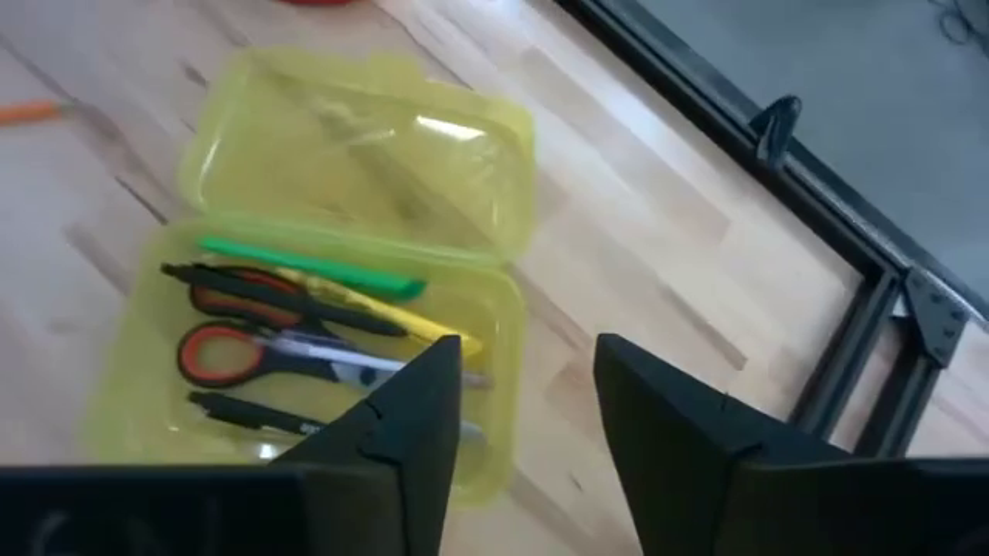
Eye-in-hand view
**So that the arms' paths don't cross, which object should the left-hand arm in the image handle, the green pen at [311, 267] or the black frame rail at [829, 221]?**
the green pen

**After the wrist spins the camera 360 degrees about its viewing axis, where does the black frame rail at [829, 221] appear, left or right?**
right

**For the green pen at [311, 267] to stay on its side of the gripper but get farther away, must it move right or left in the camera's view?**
left

